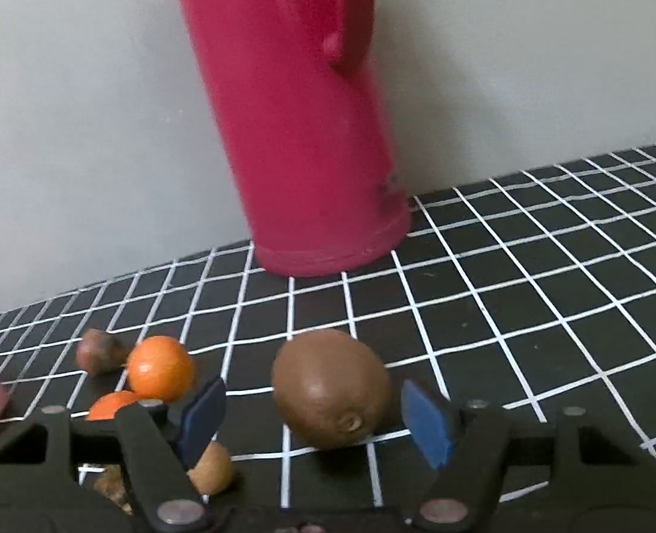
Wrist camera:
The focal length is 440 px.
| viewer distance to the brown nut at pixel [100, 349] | 10 in. |
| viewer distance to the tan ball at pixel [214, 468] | 7 in. |
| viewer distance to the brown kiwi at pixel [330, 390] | 6 in. |
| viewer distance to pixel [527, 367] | 8 in. |
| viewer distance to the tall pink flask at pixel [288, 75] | 10 in. |
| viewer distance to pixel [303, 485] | 7 in. |
